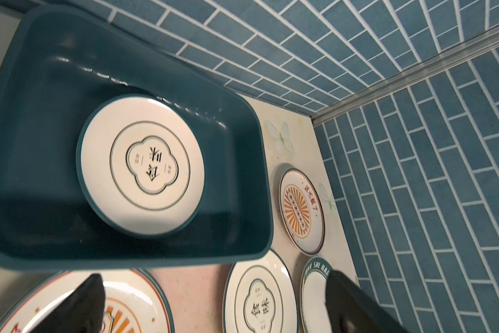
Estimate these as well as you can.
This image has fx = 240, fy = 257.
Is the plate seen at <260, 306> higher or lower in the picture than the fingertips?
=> lower
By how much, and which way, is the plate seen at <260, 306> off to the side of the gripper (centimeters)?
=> right 8.1 cm
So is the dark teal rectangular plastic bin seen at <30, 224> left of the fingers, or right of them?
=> left
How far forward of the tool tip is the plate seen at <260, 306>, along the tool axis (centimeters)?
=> about 18.5 cm
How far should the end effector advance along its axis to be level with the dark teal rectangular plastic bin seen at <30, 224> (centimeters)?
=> about 12.2 cm
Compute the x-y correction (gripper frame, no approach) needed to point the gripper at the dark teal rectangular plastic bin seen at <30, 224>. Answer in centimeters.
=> left 18.0 cm; down 8.7 cm
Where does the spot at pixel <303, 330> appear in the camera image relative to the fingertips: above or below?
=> below
